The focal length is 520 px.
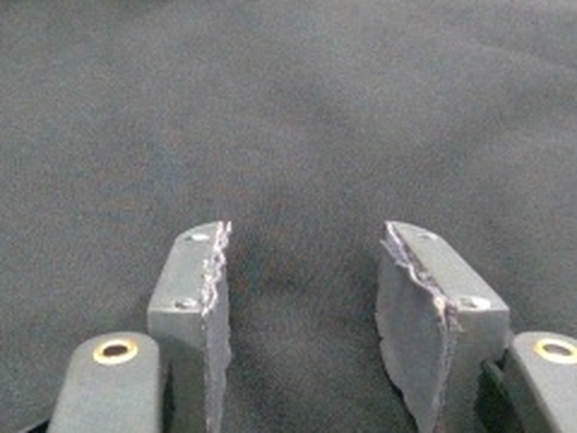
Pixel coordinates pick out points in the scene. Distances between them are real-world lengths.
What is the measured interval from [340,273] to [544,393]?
6.6cm

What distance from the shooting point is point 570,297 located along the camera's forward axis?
11.7cm

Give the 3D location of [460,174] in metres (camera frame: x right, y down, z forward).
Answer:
(0.050, -0.012, 0.156)

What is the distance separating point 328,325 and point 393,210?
4.5 centimetres

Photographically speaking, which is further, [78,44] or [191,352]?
[78,44]

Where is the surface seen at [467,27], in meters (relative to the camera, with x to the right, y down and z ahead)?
(0.066, -0.070, 0.200)

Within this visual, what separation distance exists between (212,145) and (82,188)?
0.145 ft

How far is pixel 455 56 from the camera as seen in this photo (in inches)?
7.50

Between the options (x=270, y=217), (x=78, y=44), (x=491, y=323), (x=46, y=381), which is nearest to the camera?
(x=491, y=323)

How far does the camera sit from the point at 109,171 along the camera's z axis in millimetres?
169

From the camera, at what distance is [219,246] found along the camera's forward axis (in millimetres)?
104

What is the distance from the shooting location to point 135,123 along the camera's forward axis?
181 mm

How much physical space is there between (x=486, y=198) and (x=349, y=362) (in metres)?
0.069

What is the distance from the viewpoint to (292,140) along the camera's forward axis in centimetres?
17.0

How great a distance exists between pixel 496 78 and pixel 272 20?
0.088m

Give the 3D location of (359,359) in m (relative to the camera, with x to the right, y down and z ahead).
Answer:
(0.014, 0.028, 0.103)

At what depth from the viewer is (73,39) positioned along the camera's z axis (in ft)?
0.699

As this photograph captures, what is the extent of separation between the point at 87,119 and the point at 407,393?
14.8 centimetres

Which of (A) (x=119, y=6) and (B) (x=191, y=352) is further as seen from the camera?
(A) (x=119, y=6)

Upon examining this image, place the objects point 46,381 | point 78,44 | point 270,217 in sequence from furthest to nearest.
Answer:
point 78,44 → point 270,217 → point 46,381

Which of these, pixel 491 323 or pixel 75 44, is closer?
pixel 491 323

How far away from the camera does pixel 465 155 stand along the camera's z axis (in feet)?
0.535

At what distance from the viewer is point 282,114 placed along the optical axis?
178 millimetres
